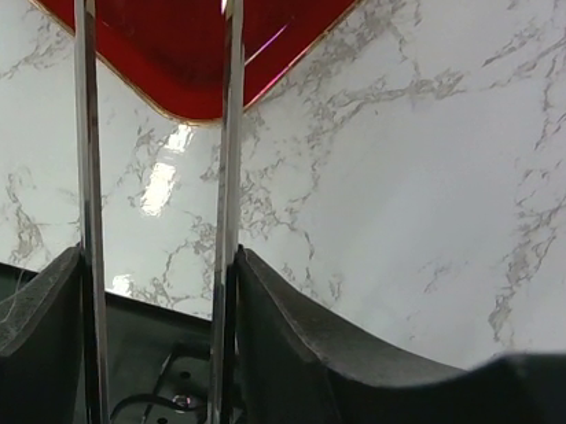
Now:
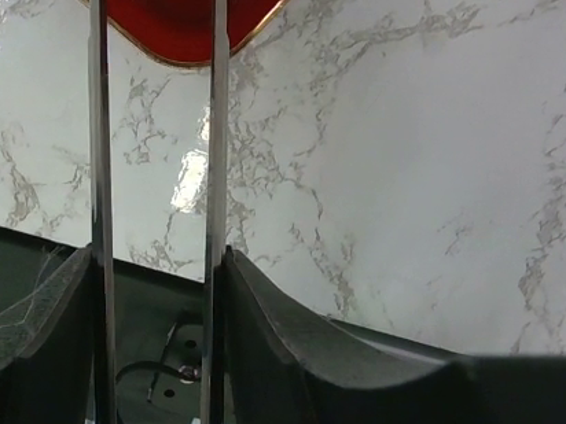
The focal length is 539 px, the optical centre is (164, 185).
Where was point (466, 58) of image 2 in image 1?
[450, 118]
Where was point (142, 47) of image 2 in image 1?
[151, 101]
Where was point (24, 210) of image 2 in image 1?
[27, 248]
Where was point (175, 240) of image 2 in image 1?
[173, 278]
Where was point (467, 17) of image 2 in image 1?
[452, 82]
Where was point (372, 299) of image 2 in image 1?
hidden
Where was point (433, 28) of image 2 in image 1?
[421, 90]
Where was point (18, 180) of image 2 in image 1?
[23, 220]
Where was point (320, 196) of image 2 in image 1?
[312, 239]
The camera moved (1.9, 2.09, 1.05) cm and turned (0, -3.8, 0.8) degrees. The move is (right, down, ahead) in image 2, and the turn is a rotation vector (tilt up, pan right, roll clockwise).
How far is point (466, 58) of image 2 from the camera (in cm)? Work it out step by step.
Match in image 1: (450, 118)
Lens distortion: small
Without the rotation = (450, 118) rotated by (0, 3.8, -0.8) degrees = (497, 111)
Parallax in y = 111 - 58 = 53 px
Pixels from centre = 111 - 185 = -74 px
Depth = (focal length * move down - pixels from centre * move ahead) / parallax = (539 * 2.09 - (-74) * 1.05) / 53 = (1126.51 - (-77.7)) / 53 = 1204.21 / 53 = 22.7 cm
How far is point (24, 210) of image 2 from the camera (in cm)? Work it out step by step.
Match in image 1: (27, 248)
Lens distortion: small
Without the rotation = (27, 248) rotated by (0, 3.8, -0.8) degrees = (65, 249)
Parallax in x = 65 - 24 = 41 px
Pixels from centre = 65 - 164 = -99 px
Depth = (focal length * move right - pixels from centre * move ahead) / parallax = (539 * 1.9 - (-99) * 1.05) / 41 = (1024.1 - (-103.95)) / 41 = 1128.05 / 41 = 27.5 cm
